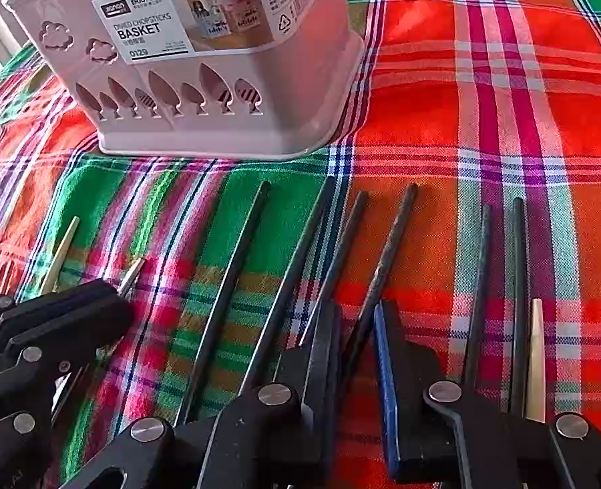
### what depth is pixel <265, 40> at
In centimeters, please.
Approx. 12.8 cm

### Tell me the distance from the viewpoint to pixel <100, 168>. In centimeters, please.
Approx. 20.4 cm

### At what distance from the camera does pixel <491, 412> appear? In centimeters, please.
Approx. 7.0 cm

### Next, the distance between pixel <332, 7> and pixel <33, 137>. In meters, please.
Approx. 0.233 m

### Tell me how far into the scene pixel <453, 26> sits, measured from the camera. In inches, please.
Approx. 7.5 in

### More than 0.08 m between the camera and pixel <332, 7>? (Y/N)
Y

